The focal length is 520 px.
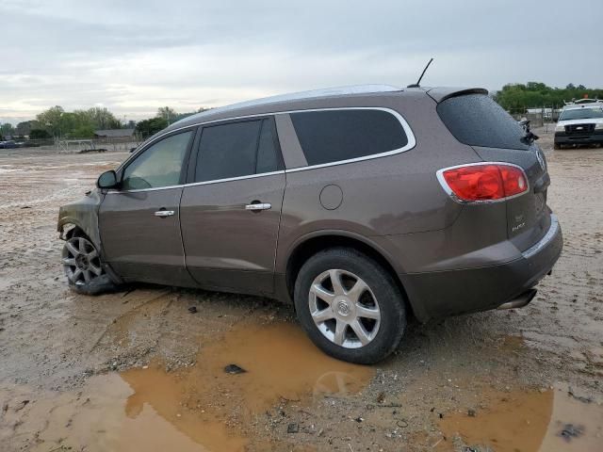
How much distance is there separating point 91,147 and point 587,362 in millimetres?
51516

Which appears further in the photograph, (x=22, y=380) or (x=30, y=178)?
(x=30, y=178)

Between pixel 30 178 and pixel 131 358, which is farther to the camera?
pixel 30 178

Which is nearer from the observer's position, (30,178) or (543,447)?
(543,447)

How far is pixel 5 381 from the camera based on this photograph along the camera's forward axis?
3752mm

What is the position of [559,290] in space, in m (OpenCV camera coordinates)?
(2.36, 0.59, 4.78)

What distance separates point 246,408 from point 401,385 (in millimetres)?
1001

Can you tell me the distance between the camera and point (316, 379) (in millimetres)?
3510

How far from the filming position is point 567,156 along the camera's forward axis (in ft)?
57.3

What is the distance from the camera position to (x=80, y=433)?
10.1 feet

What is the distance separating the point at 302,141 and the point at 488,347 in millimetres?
2015

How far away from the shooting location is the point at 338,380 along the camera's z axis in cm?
346

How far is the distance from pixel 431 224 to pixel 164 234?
7.92 feet

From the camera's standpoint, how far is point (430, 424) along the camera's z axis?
295 cm

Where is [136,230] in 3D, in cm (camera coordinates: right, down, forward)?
(-151, 4, 477)

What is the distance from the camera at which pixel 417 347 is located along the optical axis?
3842 millimetres

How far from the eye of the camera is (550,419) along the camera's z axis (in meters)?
2.94

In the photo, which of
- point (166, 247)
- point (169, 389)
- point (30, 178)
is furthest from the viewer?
point (30, 178)

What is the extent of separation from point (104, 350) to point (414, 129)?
2.91m

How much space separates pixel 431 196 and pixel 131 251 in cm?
299

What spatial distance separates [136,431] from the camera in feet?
10.1

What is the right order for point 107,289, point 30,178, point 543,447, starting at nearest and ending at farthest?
point 543,447
point 107,289
point 30,178

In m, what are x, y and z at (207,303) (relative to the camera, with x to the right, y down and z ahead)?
(-0.89, 0.74, 4.98)
